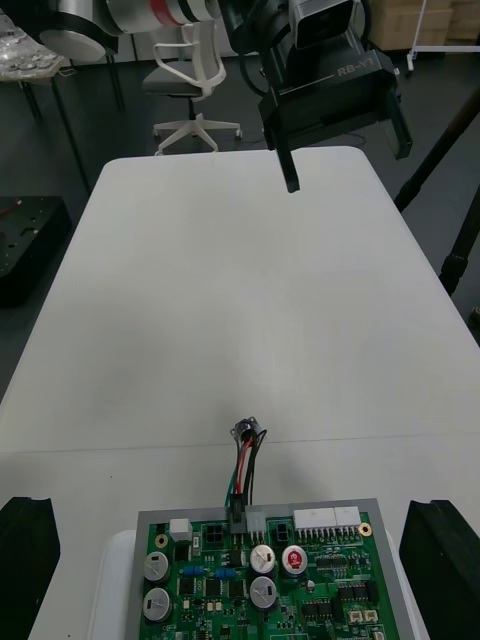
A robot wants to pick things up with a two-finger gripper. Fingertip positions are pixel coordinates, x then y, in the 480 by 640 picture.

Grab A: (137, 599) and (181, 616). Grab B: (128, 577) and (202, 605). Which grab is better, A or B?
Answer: A

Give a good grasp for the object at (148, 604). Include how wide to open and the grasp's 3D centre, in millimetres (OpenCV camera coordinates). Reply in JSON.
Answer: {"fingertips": [[131, 598], [188, 612]], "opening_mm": 42, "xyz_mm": [-52, 198, 269]}

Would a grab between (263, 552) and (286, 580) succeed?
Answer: No

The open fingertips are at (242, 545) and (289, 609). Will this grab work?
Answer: Yes

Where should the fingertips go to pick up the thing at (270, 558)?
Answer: [[234, 561], [318, 594]]

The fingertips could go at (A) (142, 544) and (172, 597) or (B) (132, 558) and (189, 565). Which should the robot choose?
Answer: B

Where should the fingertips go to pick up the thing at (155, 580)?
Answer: [[126, 568], [192, 570]]

